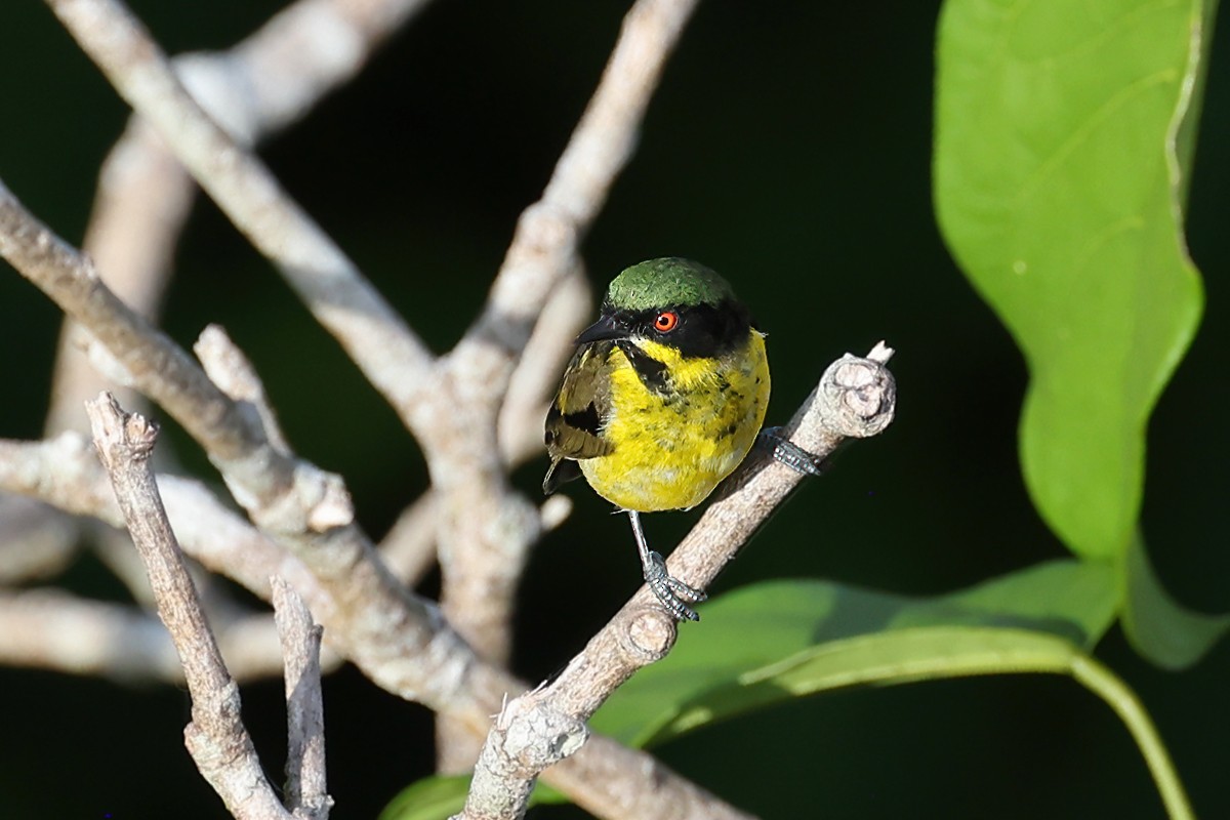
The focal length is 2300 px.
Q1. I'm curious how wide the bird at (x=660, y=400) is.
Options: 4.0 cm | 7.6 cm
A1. 4.0 cm

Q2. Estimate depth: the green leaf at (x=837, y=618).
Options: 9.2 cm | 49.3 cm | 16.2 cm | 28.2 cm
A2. 49.3 cm

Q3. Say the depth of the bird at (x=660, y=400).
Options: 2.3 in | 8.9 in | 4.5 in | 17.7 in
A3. 17.7 in

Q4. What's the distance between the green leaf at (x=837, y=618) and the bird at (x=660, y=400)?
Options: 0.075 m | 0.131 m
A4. 0.075 m

